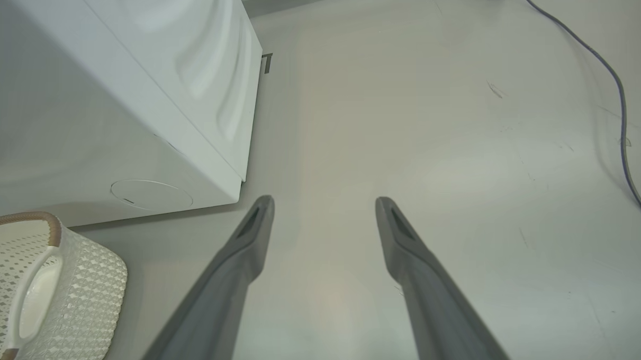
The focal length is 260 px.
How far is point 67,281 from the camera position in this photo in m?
0.305

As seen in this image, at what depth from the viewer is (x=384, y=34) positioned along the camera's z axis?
2.175ft

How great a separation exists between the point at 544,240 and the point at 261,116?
541 millimetres

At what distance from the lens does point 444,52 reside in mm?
578

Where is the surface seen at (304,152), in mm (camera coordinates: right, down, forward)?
(-34, -53, 502)

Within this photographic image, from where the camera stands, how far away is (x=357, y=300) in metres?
0.335

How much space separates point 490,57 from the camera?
54.1 cm

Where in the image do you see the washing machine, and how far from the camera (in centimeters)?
(108, 96), 23.7 centimeters

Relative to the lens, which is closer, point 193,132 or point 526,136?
point 193,132

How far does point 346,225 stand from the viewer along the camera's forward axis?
399mm

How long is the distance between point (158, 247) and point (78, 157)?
0.203m

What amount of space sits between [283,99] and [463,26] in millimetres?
440

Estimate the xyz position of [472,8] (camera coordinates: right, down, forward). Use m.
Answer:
(0.359, -0.409, 0.647)

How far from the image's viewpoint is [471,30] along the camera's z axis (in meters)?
0.599

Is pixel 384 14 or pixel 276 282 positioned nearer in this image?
pixel 276 282

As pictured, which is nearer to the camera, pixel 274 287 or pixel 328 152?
pixel 274 287

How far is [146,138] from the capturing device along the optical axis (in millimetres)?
285

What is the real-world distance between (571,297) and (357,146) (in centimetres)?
35.8
